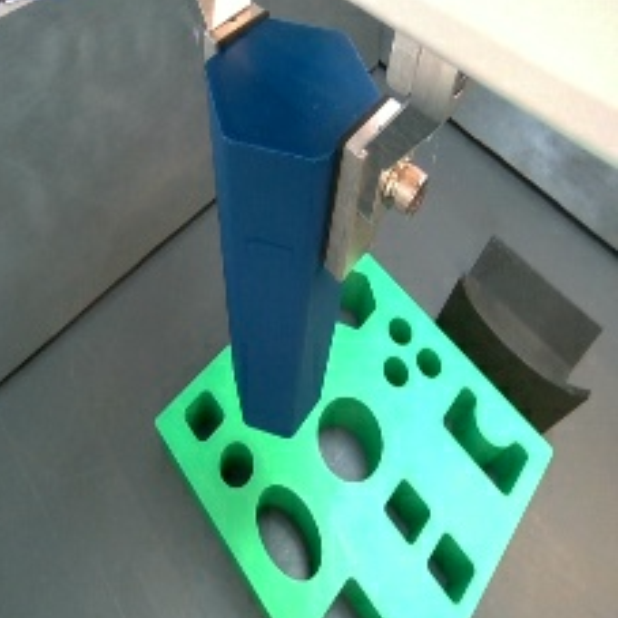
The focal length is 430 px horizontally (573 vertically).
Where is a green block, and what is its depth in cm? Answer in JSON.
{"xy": [453, 469], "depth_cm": 33.4}
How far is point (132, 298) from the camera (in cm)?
44.7
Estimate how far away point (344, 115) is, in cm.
12.2
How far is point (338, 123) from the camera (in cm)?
12.1
